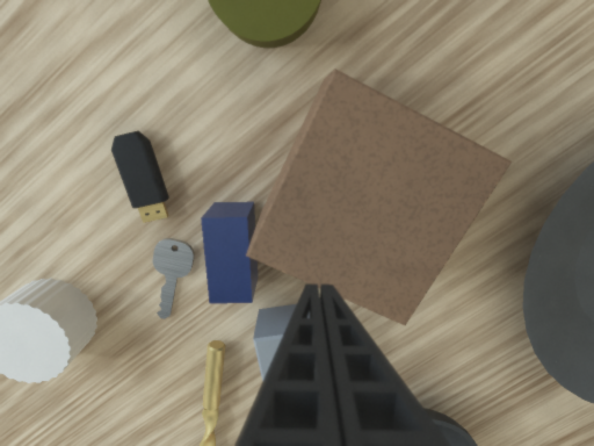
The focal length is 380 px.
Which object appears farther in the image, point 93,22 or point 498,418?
point 498,418

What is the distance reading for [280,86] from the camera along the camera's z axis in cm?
19.2

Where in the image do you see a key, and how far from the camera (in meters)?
(172, 268), 0.220 meters

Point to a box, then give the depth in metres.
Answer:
[372,199], 0.143 metres

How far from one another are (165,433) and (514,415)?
235mm

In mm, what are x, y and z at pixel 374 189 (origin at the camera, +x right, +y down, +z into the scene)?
(29, -12, 142)

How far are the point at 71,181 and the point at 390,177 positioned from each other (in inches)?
6.74

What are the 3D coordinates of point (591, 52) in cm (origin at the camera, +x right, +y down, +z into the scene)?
(14.4, -8.3, 18.7)

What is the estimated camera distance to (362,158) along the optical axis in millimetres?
139

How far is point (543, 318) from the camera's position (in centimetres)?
21.2

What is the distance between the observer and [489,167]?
139mm

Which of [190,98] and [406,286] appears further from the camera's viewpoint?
[190,98]

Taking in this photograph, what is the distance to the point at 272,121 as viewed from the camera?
197mm

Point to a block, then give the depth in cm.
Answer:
(230,252), 18.7 cm

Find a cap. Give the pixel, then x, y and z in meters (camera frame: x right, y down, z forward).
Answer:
(43, 329), at (-0.134, 0.056, 0.202)

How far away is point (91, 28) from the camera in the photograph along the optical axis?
185mm

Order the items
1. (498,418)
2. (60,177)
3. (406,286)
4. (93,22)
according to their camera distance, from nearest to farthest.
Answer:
(406,286) < (93,22) < (60,177) < (498,418)

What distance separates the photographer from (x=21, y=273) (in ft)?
0.735

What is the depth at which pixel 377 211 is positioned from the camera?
0.145 metres

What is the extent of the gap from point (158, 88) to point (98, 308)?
13.5 cm

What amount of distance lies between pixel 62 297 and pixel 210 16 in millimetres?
171

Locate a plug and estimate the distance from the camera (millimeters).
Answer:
(140, 174), 196 millimeters
